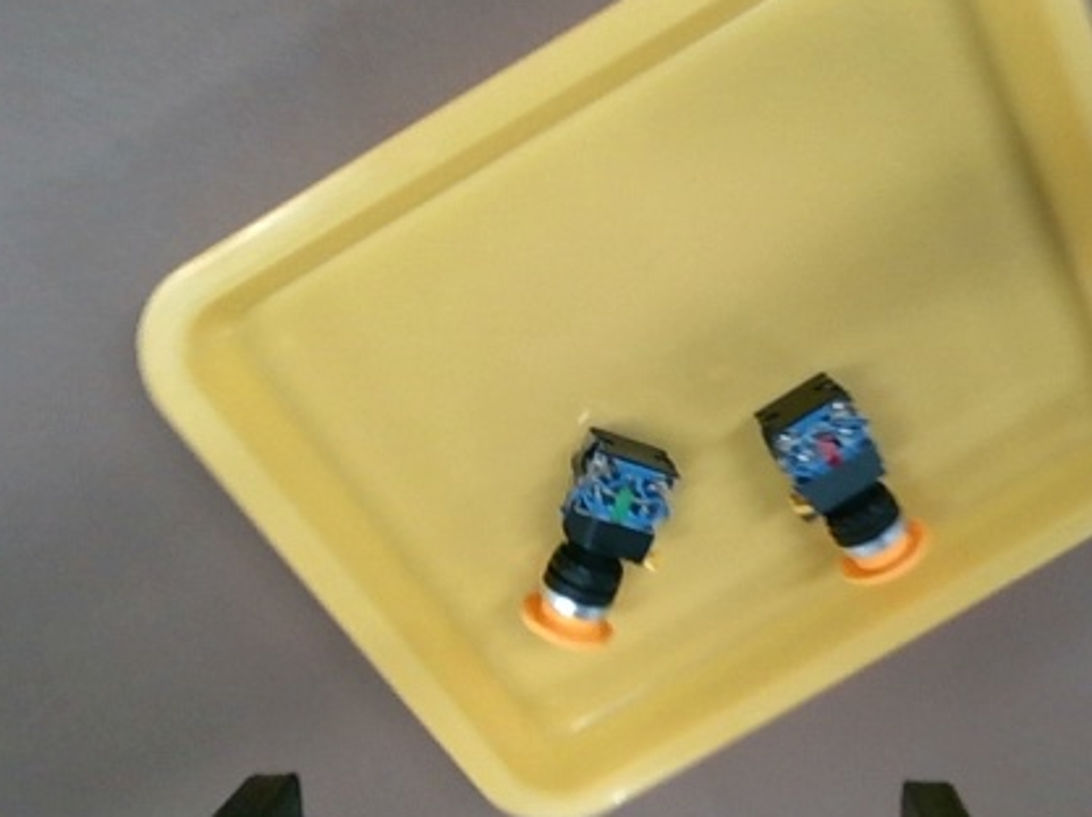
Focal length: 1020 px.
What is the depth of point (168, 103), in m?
0.325
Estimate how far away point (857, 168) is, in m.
0.369
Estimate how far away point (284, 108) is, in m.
0.331
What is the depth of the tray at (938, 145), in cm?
39.2
